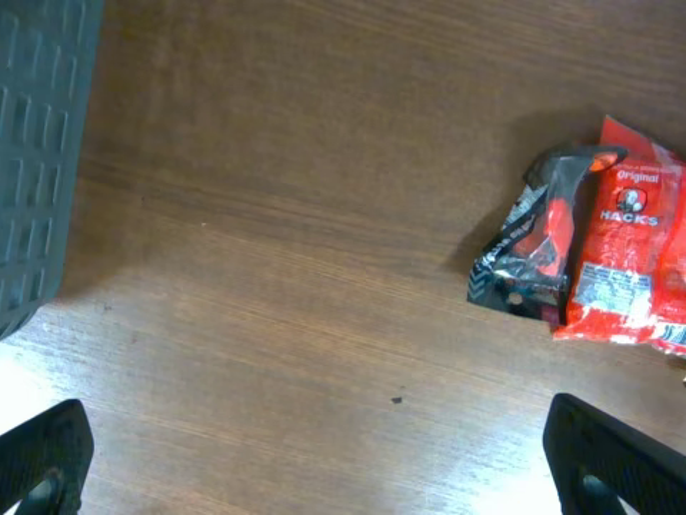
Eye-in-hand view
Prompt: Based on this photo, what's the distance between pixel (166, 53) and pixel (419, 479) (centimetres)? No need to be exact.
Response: Around 39 centimetres.

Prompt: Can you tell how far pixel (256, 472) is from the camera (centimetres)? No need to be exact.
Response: The camera is 38 centimetres from pixel (256, 472).

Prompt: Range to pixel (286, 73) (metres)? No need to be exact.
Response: Close to 0.35 metres.

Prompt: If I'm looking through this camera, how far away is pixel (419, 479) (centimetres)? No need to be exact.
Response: It's about 38 centimetres away.

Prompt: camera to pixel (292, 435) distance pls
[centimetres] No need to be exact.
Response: About 37 centimetres.

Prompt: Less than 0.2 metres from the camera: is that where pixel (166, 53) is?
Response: no

